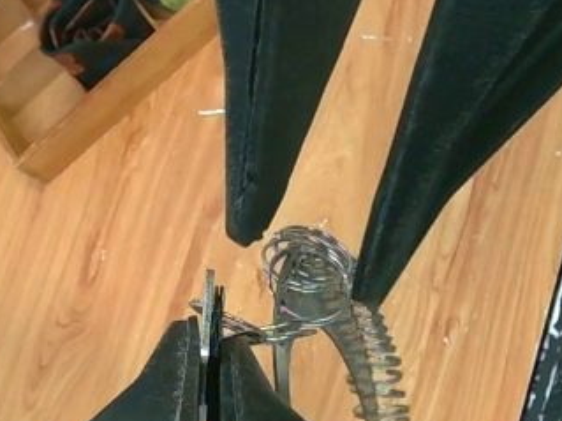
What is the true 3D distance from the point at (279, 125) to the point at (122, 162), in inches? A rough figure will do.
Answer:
20 in.
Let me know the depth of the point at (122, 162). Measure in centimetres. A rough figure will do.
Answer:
61 cm.
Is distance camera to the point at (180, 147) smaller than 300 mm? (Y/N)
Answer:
N.
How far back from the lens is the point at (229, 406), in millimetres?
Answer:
96 mm.
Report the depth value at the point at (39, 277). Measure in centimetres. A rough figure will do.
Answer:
61 cm.
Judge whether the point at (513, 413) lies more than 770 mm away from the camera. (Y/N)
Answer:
N.
